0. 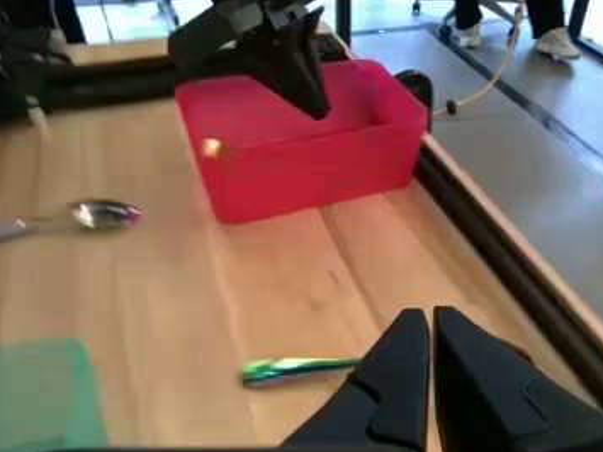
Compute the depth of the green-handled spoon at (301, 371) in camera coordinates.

Approx. 32.6 centimetres.

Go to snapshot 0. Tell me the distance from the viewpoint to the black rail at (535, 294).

Approx. 34.4 centimetres.

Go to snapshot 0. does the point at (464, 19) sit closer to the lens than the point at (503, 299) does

No.

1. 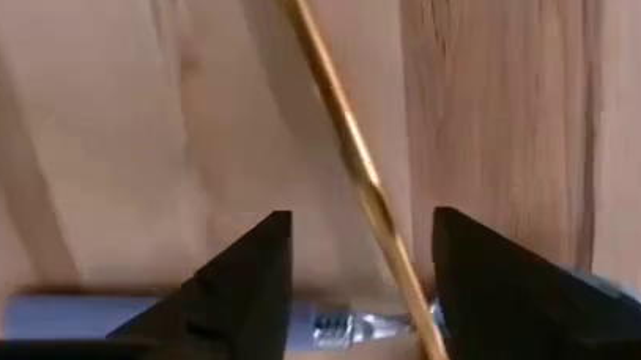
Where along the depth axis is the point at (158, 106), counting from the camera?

Approx. 11.3 centimetres.

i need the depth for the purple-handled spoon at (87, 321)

Approx. 13.3 centimetres.

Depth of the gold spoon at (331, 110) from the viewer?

Approx. 11.1 centimetres.

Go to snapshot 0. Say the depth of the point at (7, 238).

Approx. 43.8 centimetres.

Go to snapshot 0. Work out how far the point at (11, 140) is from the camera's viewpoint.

Approx. 55.1 centimetres.

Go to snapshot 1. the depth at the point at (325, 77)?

Approx. 10.7 centimetres.

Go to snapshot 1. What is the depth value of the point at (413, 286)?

Approx. 12.8 centimetres.

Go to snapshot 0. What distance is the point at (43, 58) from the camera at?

Approx. 62.8 centimetres.

